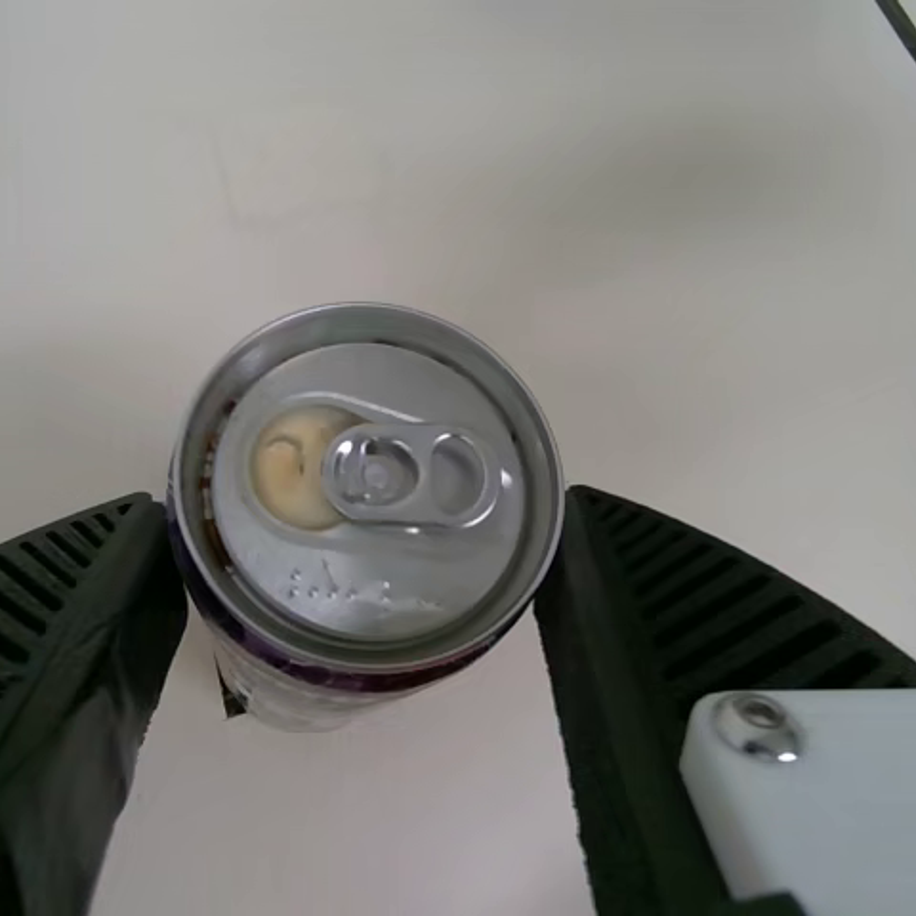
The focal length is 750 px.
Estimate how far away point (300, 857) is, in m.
0.221
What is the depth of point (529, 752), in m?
0.246
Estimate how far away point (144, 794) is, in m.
0.218
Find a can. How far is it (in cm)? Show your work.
Position in the image: (367, 491)
Edges: (282, 318), (442, 679)
Apparent span = sqrt((442 - 282)**2 + (679 - 318)**2) = 395 px
Actual span ~ 5.8 cm
Distance = focal length * actual span / apparent span = 750 * 5.8 / 395 = 11.0 cm
